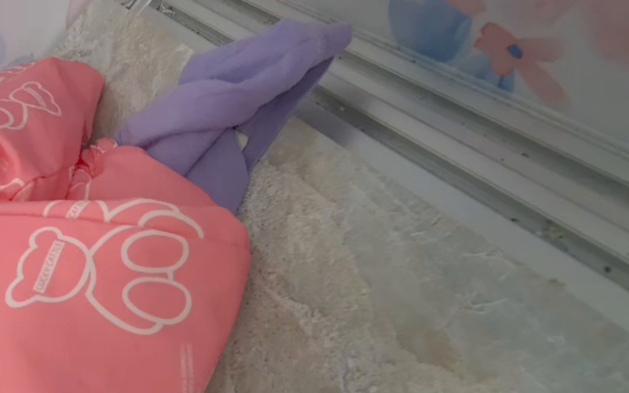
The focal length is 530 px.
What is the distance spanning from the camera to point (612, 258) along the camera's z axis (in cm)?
24.3

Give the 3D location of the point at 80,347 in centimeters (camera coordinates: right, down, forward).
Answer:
(-8.0, 4.9, 16.6)

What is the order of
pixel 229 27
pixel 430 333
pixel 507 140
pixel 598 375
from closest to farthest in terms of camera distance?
pixel 598 375
pixel 430 333
pixel 507 140
pixel 229 27

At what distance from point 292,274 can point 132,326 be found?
0.097 metres

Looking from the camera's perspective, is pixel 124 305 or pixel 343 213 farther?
pixel 343 213

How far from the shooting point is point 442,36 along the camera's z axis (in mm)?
319

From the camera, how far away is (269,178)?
28.7 cm

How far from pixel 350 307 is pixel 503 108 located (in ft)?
0.450

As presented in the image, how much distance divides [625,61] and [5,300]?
247mm

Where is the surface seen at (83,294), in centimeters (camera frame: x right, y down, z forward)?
(-8.2, 3.2, 17.4)

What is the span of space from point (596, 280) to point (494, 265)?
0.033m

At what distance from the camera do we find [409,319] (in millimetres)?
233

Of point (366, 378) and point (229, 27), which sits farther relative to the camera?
point (229, 27)

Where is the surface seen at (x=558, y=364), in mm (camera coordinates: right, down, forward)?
(82, 57, 212)

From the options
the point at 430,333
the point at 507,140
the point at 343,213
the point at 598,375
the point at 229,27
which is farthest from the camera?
the point at 229,27

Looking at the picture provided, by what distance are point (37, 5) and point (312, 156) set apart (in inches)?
11.70

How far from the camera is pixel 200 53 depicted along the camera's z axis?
34.5 centimetres

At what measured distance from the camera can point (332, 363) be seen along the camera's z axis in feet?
0.764

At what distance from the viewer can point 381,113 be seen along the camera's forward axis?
11.81 inches

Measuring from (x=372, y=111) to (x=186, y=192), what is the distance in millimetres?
106

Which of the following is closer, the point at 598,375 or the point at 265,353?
the point at 598,375

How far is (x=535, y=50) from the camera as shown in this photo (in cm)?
27.7

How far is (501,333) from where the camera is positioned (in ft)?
0.725
